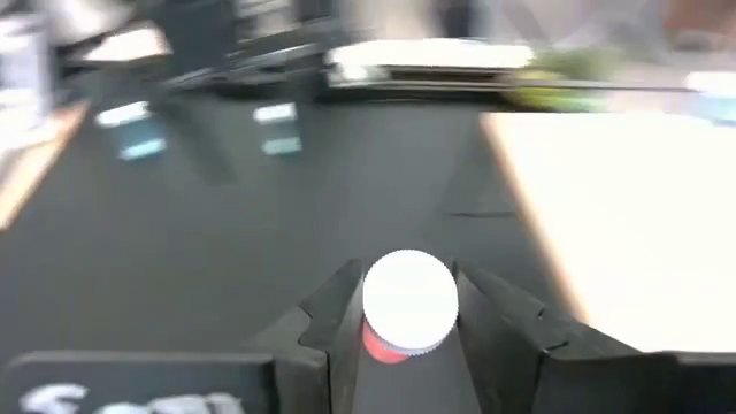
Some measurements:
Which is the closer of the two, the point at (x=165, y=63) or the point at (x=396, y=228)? The point at (x=396, y=228).
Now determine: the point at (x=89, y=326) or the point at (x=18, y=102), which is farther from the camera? The point at (x=18, y=102).
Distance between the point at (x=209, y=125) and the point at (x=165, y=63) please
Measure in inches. 5.8 in.
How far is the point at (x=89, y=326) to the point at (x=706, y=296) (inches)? 18.6 in.
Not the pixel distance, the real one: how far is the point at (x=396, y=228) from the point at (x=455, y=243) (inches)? 2.7 in.
